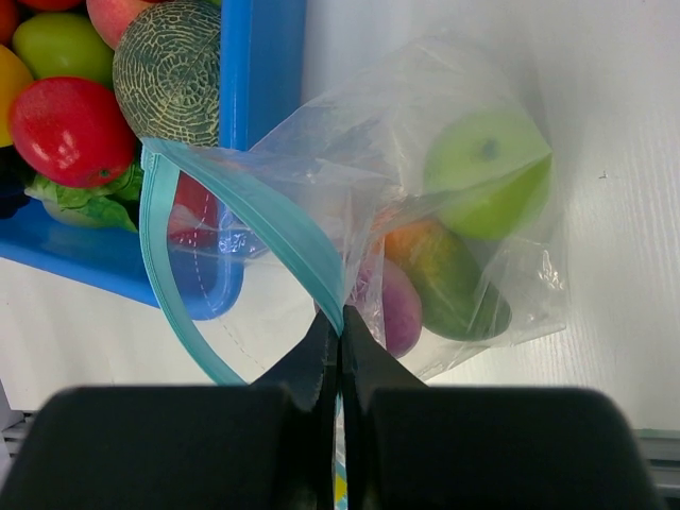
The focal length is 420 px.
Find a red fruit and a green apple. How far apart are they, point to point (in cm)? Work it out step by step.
Red fruit: at (69, 132), depth ≈ 28.6 cm
Green apple: at (492, 158), depth ≈ 25.9 cm
Difference across the image ≈ 28.4 cm
Depth difference = 28.6 - 25.9 = 2.7 cm
Distance = √(difference across the image² + depth difference²) = √(28.4² + 2.7²) = 28.5 cm
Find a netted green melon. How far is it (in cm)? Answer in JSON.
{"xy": [166, 61], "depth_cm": 25.8}
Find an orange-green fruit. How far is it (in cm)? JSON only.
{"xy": [465, 308], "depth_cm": 28.9}
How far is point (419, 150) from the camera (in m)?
0.30
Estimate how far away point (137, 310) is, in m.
0.50
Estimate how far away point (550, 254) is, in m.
0.30
